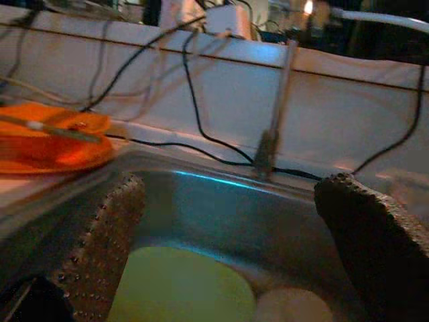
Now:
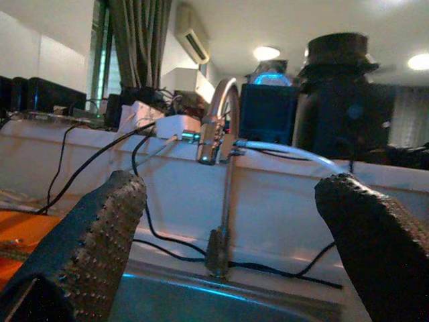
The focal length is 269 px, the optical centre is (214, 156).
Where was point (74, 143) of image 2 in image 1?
[113, 40]
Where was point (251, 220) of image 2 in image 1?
[300, 127]
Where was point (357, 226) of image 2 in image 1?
on the gripper
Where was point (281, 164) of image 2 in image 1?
[343, 67]
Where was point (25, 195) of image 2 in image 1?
[67, 96]
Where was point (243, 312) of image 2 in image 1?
[291, 208]
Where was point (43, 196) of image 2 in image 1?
[85, 96]
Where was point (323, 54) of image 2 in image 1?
out of view
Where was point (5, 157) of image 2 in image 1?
[42, 55]
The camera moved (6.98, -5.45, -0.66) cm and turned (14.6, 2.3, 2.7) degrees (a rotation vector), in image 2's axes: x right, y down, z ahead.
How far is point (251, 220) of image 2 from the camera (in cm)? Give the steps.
Match in image 1: (300, 127)
Lens distortion: small
With the camera's turn undone = (300, 127) rotated by (-14.6, -2.3, -2.7) degrees = (289, 192)
Parallax in x = 289 - 251 = 38 px
Pixels from centre = 289 - 214 = 75 px
Depth = (focal length * move right - pixels from centre * move ahead) / parallax = (269 * 6.98 - 75 * (-0.66)) / 38 = (1877.62 - (-49.5)) / 38 = 1927.12 / 38 = 50.7 cm
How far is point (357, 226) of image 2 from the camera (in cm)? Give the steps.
Match in image 1: it moves with the camera, so can't triangulate
Depth ≈ 7.9 cm
